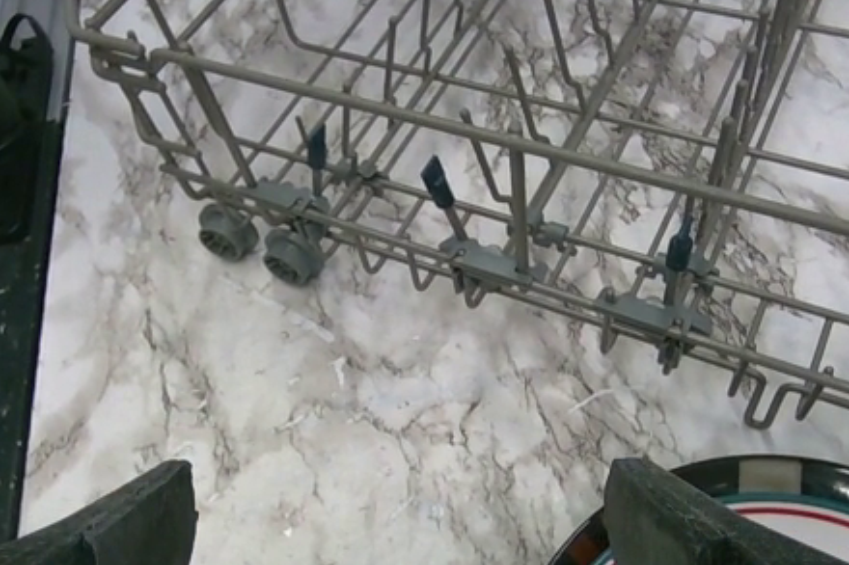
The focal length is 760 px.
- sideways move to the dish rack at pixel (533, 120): right: 3 in
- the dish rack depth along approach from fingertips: 13 in
